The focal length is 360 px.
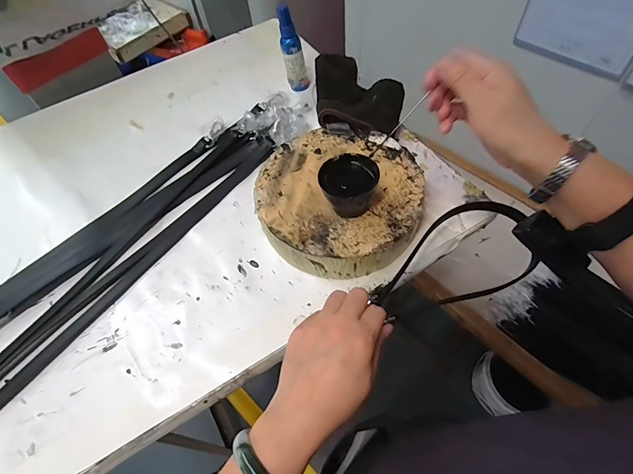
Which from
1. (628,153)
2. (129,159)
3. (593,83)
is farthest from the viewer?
(628,153)

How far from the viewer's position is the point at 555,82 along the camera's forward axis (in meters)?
0.792

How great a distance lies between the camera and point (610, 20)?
0.642 m

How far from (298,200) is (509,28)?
2.248ft

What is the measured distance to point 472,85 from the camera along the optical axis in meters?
0.305

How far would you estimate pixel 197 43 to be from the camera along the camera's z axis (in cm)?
167.5

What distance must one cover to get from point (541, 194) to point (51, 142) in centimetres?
69.6

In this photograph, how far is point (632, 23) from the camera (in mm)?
619

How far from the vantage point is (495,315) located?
2.735 ft

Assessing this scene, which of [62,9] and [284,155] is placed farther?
[62,9]

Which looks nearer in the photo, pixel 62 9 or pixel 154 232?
pixel 154 232

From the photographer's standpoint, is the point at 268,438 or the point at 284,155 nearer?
the point at 268,438

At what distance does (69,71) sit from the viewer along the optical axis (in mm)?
794

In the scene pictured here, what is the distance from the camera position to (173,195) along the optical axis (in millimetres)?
508

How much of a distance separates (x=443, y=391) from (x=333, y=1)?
132.2 cm

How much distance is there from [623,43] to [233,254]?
2.513ft

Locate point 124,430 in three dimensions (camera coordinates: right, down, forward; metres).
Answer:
(-0.190, 0.191, 0.360)

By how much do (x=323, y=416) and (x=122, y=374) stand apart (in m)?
0.245

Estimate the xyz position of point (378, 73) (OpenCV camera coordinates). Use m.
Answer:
(0.188, -0.493, 1.096)

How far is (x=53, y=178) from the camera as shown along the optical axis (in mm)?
562

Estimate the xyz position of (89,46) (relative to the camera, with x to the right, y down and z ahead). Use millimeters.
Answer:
(-497, -417, 798)

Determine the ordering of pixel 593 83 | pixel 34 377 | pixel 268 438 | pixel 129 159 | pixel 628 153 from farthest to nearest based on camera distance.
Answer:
pixel 628 153, pixel 593 83, pixel 129 159, pixel 34 377, pixel 268 438

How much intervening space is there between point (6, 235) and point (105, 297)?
0.202m
